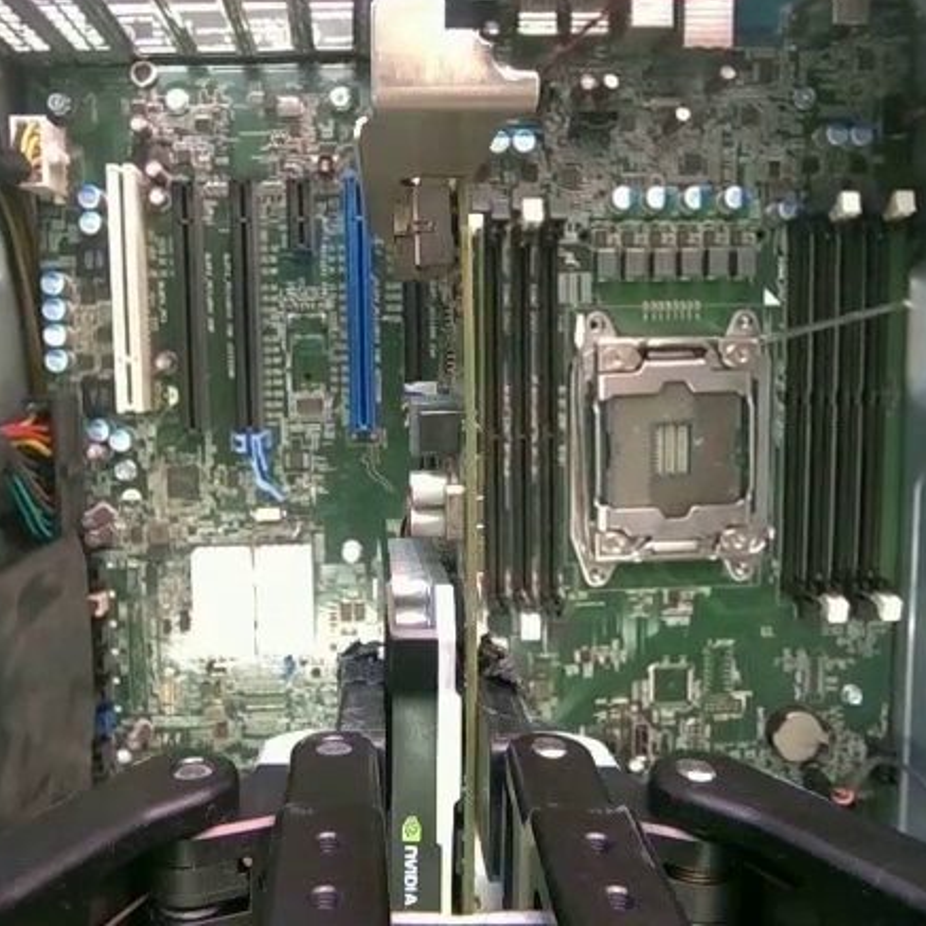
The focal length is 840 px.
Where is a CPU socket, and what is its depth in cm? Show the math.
Position in the image: (668, 422)
Edge pixels: (668, 336), (671, 559)
Apparent size = sqrt((671 - 668)^2 + (559 - 336)^2) = 223 px
Physical size: about 8.3 cm
Depth = focal length * physical size / apparent size = 840 * 8.3 / 223 = 31.3 cm
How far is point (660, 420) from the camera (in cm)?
31.1
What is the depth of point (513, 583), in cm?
31.3
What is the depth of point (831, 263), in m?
0.307
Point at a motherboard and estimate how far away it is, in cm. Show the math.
Position in the image: (687, 225)
Edge pixels: (81, 395), (899, 395)
Apparent size = 899 - 81 = 818 px
Physical size: about 30.6 cm
Depth = focal length * physical size / apparent size = 840 * 30.6 / 818 = 31.4 cm
